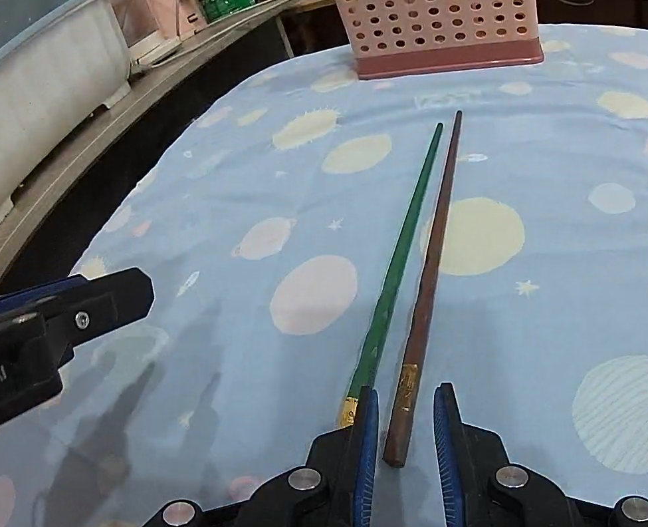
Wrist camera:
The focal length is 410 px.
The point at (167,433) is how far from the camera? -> 18.3 centimetres.
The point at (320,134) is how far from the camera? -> 32.5 centimetres.
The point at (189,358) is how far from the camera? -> 21.1 centimetres.
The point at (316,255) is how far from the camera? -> 22.5 centimetres.
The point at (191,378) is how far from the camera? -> 20.1 centimetres.
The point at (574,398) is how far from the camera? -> 12.1 centimetres.
